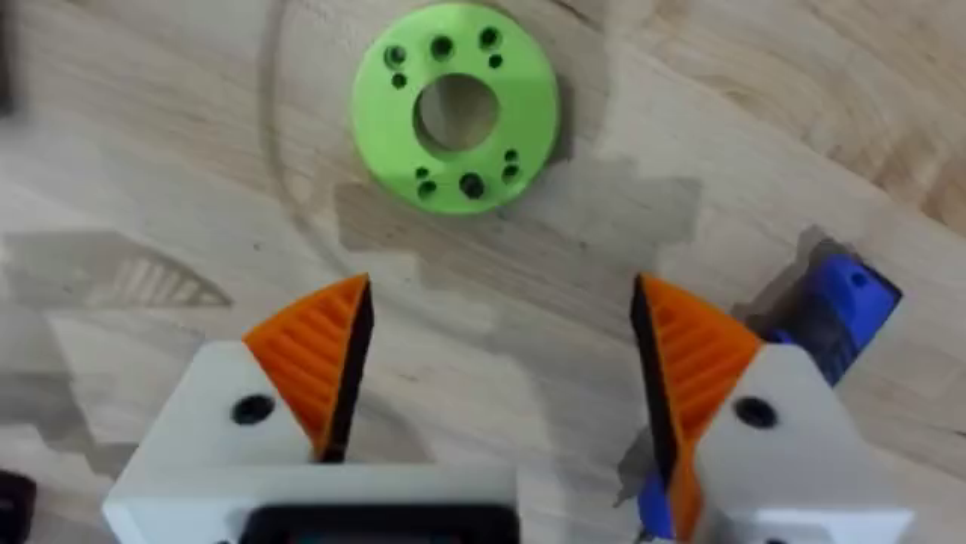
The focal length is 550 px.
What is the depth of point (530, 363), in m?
0.322
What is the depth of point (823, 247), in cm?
29.7
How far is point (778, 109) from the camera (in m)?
0.260
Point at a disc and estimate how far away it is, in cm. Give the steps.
Location: (455, 38)
Endpoints: (352, 108), (557, 108)
Size in pixels = 557 − 352 = 205 px
Real size ≈ 8.6 cm
Distance = focal length × real size / size in pixels = 550 × 8.6 / 205 = 23.1 cm
